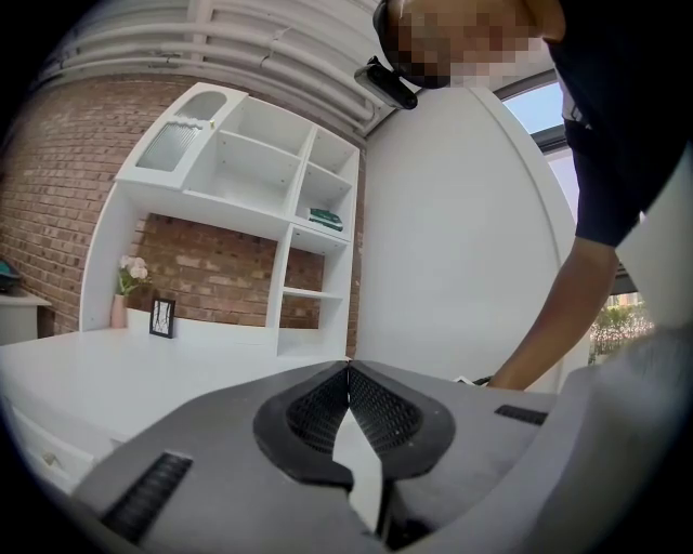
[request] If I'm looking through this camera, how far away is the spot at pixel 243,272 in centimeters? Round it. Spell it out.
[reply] seventy-six centimetres
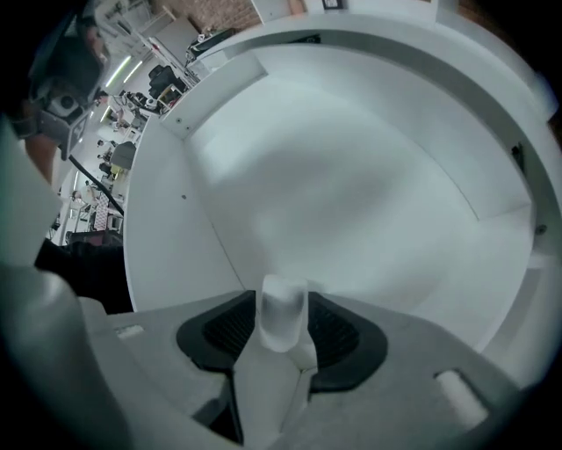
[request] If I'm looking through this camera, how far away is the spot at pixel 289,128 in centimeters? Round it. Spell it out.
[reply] sixteen centimetres
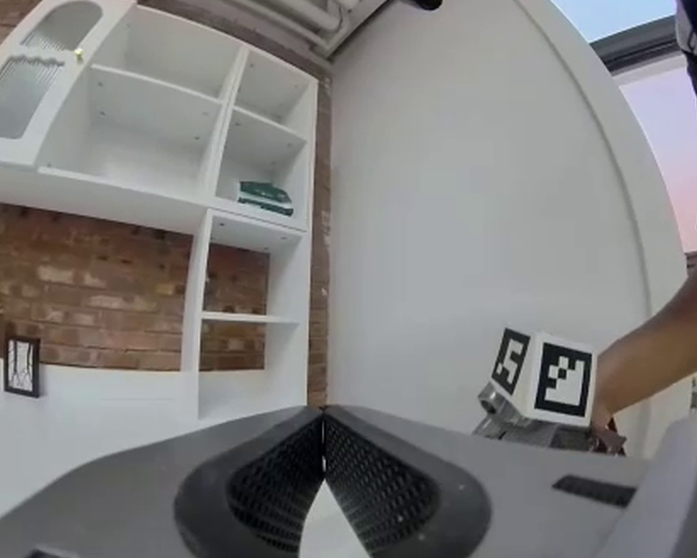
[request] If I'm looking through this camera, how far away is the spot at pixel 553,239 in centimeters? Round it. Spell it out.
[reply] fifty-six centimetres
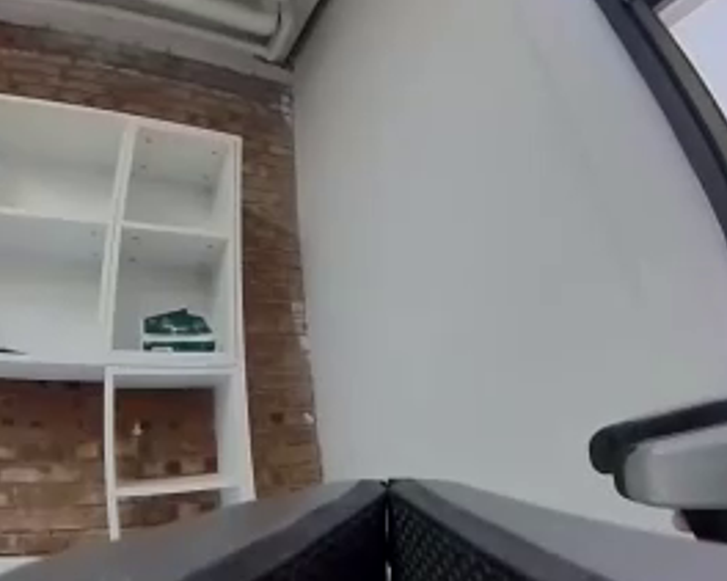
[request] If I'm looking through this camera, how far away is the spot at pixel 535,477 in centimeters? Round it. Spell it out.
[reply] sixty-five centimetres
